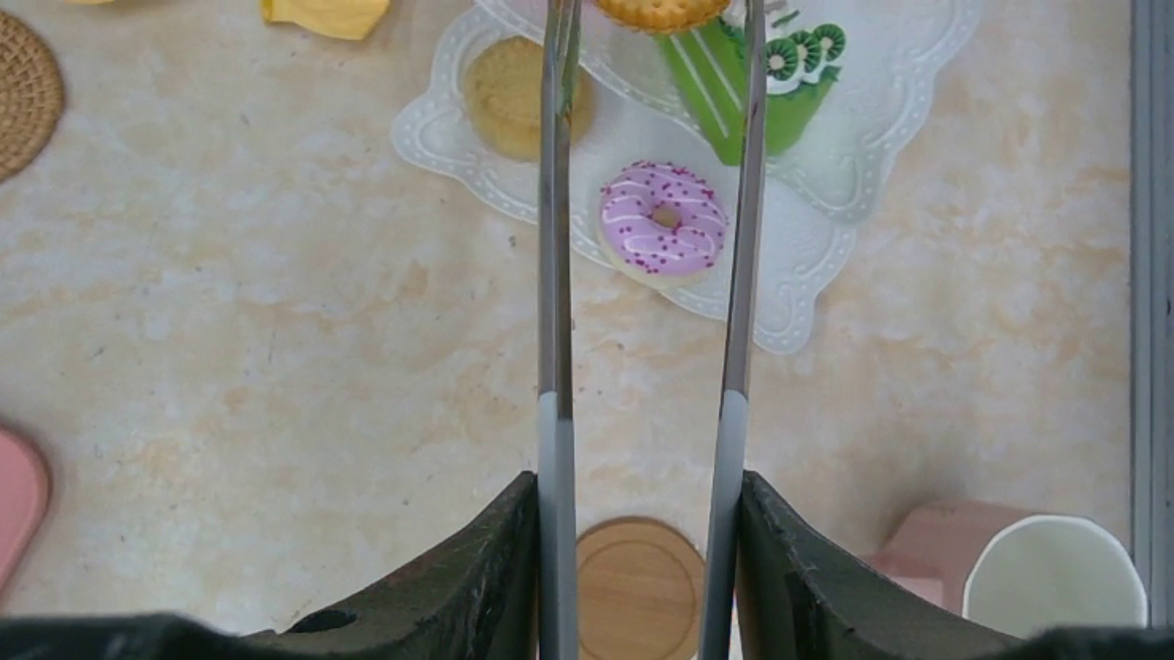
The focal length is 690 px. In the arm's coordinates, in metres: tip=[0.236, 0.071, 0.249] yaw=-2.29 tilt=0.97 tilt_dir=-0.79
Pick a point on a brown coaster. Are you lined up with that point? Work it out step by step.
Brown coaster: at (640, 565)
Spot straight below the gripper: (608, 465)
Error right in the image ≈ 0.018 m
Error up in the image ≈ -0.054 m
Image right, in the arm's axes = (cos(yaw), sin(yaw)) = (cos(-2.29), sin(-2.29)) = (-0.659, -0.752)
Image up, in the arm's axes = (-sin(yaw), cos(yaw)) = (0.752, -0.659)
Move = error right · image right + error up · image up = 0.018 · (-0.659, -0.752) + (-0.054) · (0.752, -0.659) = (-0.052, 0.022) m
New position = tip + move = (0.236, 0.071) + (-0.052, 0.022) = (0.184, 0.093) m
Length of the move = √((-0.052)² + 0.022²) = 0.056 m
Lined up (within 0.02 m)? 0.056 ≥ 0.02, so no
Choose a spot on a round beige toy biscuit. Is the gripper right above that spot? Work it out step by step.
Round beige toy biscuit: at (500, 83)
Spot straight below the gripper: (608, 465)
Error right in the image ≈ -0.058 m
Error up in the image ≈ 0.191 m
Image right, in the arm's axes = (cos(yaw), sin(yaw)) = (cos(-2.29), sin(-2.29)) = (-0.659, -0.752)
Image up, in the arm's axes = (-sin(yaw), cos(yaw)) = (0.752, -0.659)
Move = error right · image right + error up · image up = -0.058 · (-0.659, -0.752) + 0.191 · (0.752, -0.659) = (0.182, -0.082) m
New position = tip + move = (0.236, 0.071) + (0.182, -0.082) = (0.418, -0.011) m
Length of the move = √(0.182² + (-0.082)²) = 0.200 m
Lined up (within 0.02 m)? 0.200 ≥ 0.02, so no
